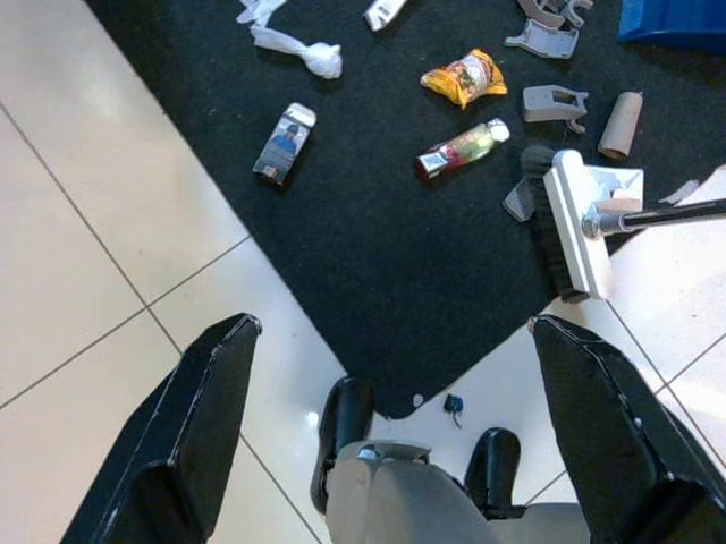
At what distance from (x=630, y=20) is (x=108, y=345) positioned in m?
0.978

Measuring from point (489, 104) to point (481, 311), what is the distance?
13.00 inches

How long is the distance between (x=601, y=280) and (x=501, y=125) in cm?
28.1

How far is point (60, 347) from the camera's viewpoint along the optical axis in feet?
2.125

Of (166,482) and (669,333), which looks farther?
(669,333)

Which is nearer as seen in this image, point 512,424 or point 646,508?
point 646,508

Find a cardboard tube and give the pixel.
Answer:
(618, 126)

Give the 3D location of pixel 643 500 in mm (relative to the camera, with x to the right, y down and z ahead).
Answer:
(41, 35, 68)

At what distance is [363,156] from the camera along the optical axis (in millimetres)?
703

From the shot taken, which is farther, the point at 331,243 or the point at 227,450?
the point at 331,243

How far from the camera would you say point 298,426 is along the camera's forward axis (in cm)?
66.3

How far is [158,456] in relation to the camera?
0.066 meters

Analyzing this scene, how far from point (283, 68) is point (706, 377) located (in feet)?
2.790

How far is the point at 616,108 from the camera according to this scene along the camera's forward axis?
0.742m

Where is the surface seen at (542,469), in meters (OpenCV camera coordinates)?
(0.268, 0.311, 0.693)

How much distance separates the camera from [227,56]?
69.2 cm

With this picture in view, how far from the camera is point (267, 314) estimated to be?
67.3 centimetres

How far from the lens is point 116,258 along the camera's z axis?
66.3 centimetres
